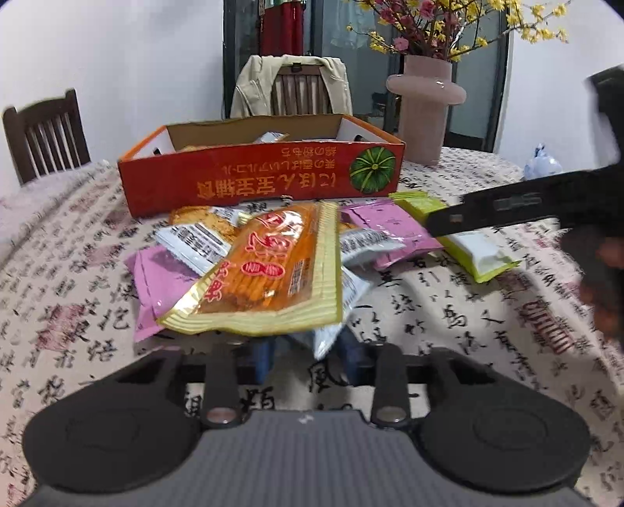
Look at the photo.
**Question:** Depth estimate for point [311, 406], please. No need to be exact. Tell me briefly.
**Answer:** Estimated at 13 cm.

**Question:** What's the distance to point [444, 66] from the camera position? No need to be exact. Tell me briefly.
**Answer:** Close to 38 cm.

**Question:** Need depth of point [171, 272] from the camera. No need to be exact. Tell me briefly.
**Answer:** Close to 18 cm.

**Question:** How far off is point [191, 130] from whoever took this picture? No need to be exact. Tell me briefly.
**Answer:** Point [191, 130] sits about 44 cm away.

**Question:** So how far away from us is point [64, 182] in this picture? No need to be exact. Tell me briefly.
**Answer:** Close to 37 cm.

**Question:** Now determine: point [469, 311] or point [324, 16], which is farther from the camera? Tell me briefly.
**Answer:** Looks like point [324, 16].

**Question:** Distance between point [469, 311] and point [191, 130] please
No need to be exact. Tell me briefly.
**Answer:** roughly 48 cm

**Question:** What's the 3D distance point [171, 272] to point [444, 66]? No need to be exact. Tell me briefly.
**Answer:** Close to 51 cm.

